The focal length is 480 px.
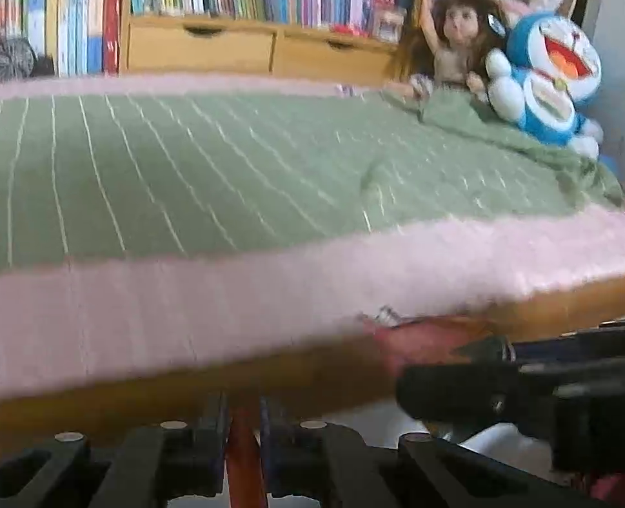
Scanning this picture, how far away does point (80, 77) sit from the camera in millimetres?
603

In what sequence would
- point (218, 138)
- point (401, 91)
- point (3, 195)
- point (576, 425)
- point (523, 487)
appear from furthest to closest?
point (401, 91) → point (218, 138) → point (3, 195) → point (576, 425) → point (523, 487)

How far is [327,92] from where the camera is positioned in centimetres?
69.2

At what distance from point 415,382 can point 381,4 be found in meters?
0.86

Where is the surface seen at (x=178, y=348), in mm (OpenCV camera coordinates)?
(-55, 39, 193)

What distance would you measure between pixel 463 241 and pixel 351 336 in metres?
0.15

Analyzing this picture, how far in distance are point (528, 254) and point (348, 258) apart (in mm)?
159

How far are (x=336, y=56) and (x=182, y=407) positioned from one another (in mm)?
751

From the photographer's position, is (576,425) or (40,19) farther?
(40,19)

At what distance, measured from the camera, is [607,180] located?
56.1 cm

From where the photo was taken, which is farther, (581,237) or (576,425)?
(581,237)

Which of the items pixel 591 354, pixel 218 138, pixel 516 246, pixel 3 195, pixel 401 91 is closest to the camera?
pixel 591 354

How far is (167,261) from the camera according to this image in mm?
241

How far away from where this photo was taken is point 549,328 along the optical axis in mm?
312

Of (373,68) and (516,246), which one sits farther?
(373,68)

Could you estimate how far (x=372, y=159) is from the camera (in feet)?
1.45

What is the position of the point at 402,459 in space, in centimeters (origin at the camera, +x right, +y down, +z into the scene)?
(1.8, 4.0, 8.7)

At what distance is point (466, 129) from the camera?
0.64 meters

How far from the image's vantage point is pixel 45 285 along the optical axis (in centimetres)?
20.3

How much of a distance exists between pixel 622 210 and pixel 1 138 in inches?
26.92

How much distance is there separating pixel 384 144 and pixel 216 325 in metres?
0.35

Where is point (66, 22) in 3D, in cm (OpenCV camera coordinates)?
(-35.7, -36.2, 60.2)

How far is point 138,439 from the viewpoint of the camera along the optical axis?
84 mm
